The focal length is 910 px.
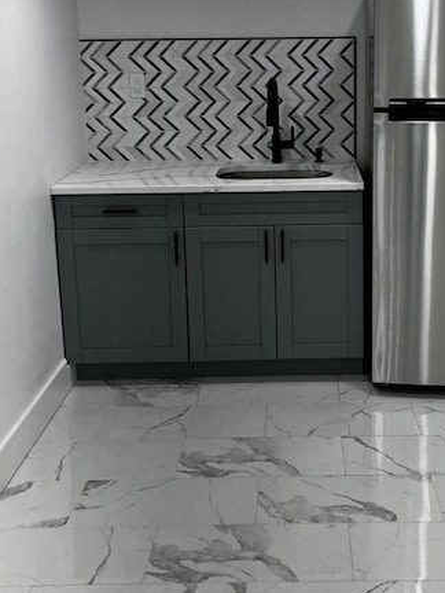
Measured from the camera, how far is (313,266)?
4002 mm

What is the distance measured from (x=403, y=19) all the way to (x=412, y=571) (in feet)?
6.67

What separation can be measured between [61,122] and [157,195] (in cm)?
60

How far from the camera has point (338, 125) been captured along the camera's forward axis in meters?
4.46

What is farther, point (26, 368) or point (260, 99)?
point (260, 99)

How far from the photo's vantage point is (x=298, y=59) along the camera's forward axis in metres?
4.39

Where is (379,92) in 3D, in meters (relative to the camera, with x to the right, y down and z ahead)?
(0.63, -0.82, 3.56)

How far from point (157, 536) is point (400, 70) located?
1952 mm

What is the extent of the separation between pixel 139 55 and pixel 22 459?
79.9 inches

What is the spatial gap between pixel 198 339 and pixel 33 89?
1.30 meters

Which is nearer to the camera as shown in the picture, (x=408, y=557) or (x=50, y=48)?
(x=408, y=557)

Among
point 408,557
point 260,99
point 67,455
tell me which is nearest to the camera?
point 408,557

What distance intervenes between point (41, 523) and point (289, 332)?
1.42 metres

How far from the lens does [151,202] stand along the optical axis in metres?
3.98

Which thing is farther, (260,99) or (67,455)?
(260,99)

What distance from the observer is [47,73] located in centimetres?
393

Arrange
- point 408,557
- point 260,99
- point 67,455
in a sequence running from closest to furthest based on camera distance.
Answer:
1. point 408,557
2. point 67,455
3. point 260,99

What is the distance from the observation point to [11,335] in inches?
136

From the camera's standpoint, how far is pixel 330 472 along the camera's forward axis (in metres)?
3.35

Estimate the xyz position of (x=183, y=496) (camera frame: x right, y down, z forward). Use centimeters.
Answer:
(-13, 68, 325)

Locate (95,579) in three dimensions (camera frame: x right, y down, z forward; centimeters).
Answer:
(-37, 82, 281)

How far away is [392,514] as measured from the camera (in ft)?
10.0

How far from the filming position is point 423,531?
2.94m
